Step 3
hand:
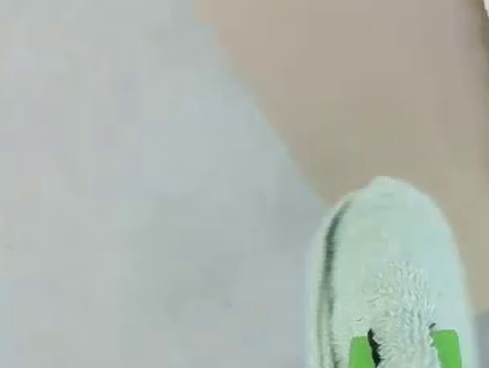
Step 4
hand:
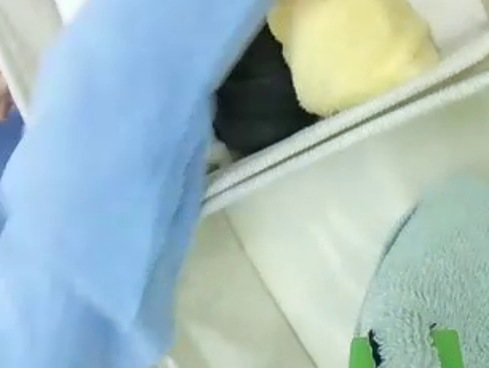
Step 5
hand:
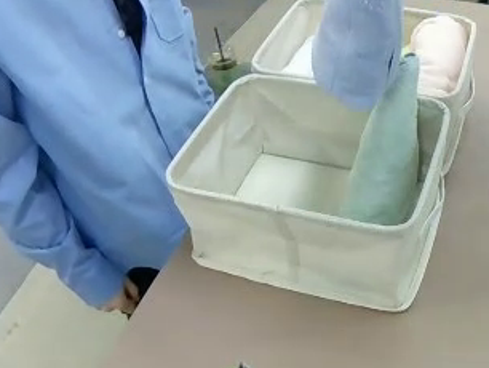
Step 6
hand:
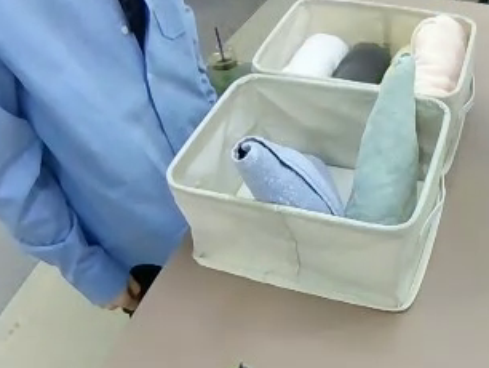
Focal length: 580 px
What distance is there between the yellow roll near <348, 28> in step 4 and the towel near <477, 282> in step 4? 0.19m
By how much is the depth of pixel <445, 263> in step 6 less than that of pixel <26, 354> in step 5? 1.07m
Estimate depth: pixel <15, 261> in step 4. 0.28m
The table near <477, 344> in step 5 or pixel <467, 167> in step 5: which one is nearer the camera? the table near <477, 344> in step 5
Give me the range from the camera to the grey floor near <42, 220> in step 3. 1.74m
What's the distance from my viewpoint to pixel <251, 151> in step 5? 0.81m
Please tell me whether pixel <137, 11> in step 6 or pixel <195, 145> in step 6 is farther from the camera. pixel <137, 11> in step 6
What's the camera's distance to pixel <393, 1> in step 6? 1.14m
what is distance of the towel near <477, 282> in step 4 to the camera 0.17m
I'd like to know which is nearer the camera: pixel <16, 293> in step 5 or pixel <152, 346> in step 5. pixel <152, 346> in step 5
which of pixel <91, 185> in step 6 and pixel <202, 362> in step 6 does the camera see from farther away pixel <91, 185> in step 6
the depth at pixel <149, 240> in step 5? 0.88m
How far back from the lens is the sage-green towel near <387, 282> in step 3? 0.16m
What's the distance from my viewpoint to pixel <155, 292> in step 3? 1.72m
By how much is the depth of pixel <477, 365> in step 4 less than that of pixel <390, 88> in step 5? 0.45m
